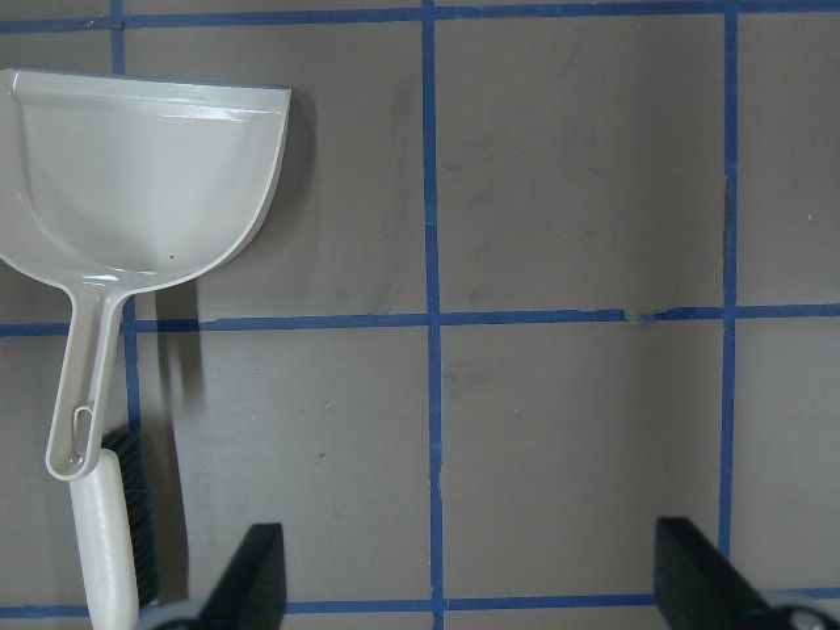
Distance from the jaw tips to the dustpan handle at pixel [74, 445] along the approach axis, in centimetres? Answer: approximately 24.7 cm
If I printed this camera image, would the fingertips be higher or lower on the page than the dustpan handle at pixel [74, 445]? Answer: lower
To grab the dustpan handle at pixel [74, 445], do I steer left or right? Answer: left
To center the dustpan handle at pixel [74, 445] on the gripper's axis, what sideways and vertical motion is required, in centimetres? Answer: left: 24.9 cm / down: 5.3 cm
